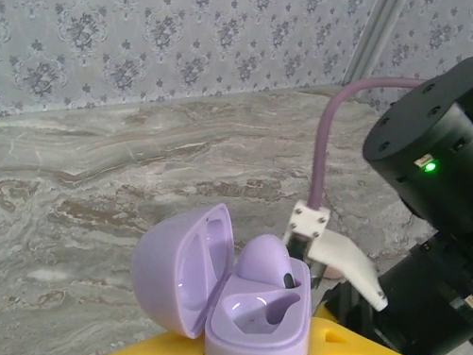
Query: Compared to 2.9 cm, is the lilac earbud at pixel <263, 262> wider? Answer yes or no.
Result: No.
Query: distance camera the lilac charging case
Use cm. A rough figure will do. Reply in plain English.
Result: Looks like 8 cm.
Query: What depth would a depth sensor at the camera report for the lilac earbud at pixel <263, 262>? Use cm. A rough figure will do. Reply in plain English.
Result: It's 9 cm away.
